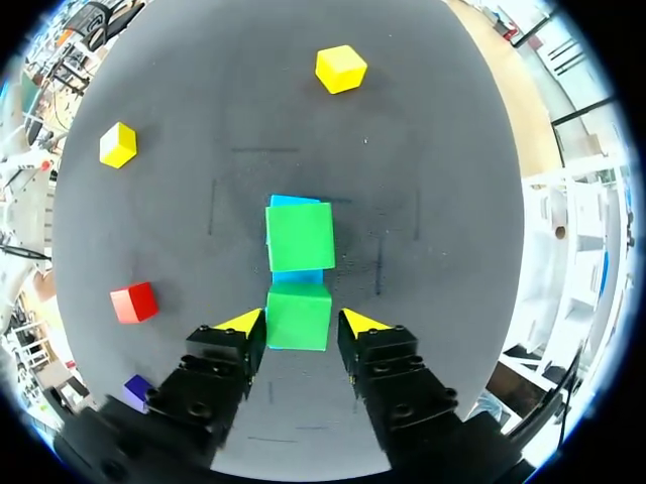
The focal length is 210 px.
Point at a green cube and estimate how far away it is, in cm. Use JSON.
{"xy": [299, 229], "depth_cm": 9.3}
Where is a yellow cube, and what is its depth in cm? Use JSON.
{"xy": [341, 68], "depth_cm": 12.3}
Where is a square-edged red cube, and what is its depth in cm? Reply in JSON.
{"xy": [133, 301], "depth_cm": 12.0}
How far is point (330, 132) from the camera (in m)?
0.150
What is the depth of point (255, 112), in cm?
14.9
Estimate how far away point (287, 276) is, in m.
0.119
